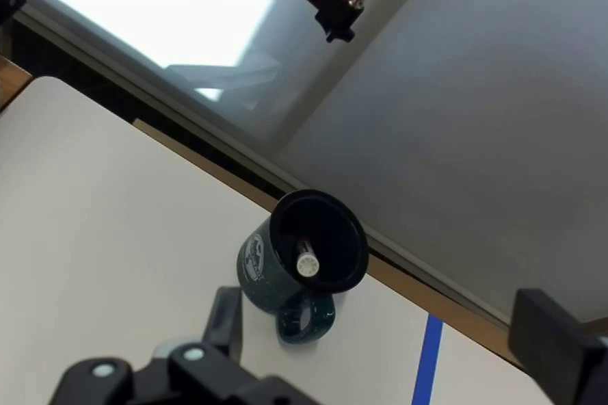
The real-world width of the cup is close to 12.7 cm.
